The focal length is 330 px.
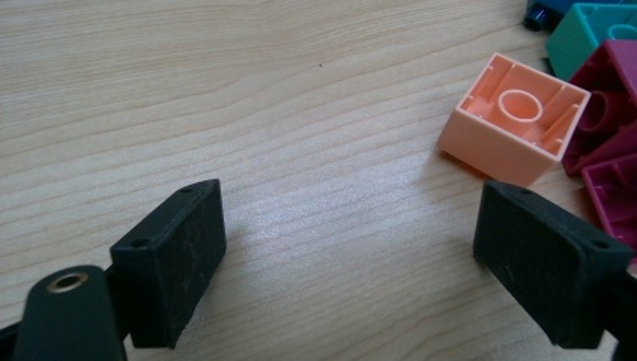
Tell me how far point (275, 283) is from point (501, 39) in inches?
5.71

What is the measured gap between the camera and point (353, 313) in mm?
93

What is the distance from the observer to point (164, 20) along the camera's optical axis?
0.506ft

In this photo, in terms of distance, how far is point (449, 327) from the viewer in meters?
0.092

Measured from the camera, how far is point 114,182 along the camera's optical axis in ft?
0.371

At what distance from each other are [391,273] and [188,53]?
124 mm

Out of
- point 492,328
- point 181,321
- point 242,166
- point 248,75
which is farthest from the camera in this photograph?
point 248,75

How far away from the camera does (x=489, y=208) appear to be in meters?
0.083

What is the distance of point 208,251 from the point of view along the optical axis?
0.260 feet

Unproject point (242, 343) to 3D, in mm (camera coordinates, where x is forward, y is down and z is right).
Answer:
(90, 45, -21)

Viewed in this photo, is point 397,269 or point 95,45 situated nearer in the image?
point 397,269

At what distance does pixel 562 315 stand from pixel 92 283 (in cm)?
8.5

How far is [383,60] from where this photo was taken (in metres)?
0.142

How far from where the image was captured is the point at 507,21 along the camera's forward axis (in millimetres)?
155

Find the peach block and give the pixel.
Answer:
(516, 116)

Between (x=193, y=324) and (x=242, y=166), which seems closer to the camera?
(x=193, y=324)

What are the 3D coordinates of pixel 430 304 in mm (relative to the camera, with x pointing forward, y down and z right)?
(95, 36, 32)

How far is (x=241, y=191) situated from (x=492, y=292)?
8.5 centimetres
